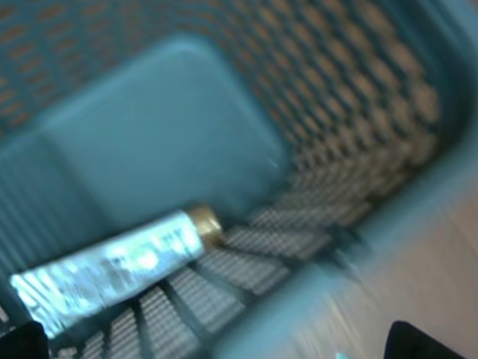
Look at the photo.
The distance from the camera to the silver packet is 402 mm.
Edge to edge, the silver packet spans 64 mm.
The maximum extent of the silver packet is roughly 220 mm.
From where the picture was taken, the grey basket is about 279 mm away.
